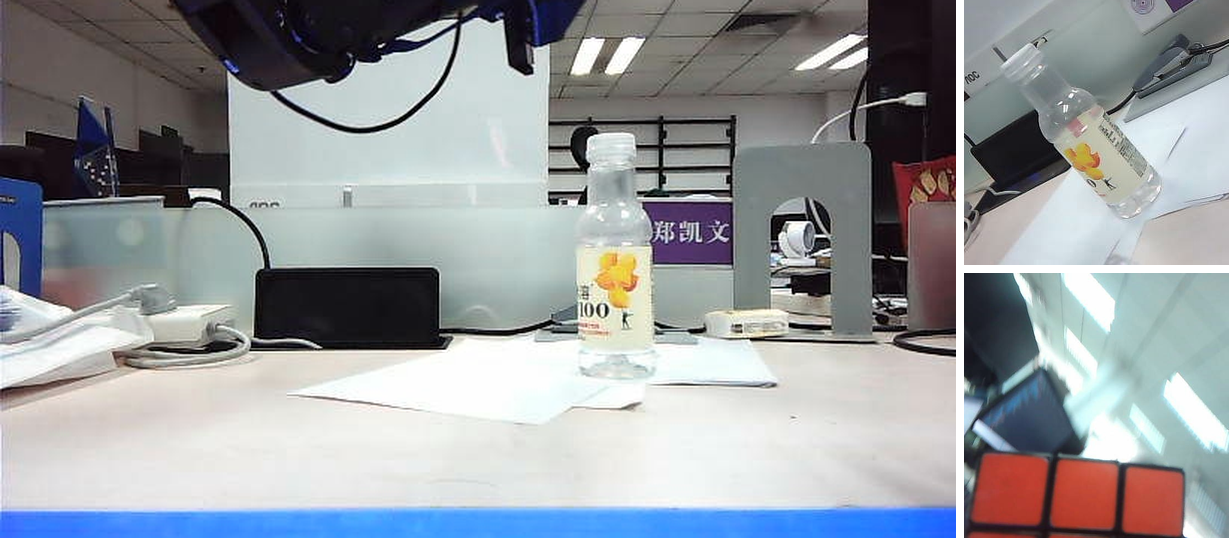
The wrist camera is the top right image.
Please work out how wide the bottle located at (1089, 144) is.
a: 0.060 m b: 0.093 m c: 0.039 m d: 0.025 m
a: 0.060 m
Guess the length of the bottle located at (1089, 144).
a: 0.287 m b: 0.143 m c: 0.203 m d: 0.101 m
c: 0.203 m
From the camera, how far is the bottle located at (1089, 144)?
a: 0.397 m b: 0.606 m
a: 0.397 m
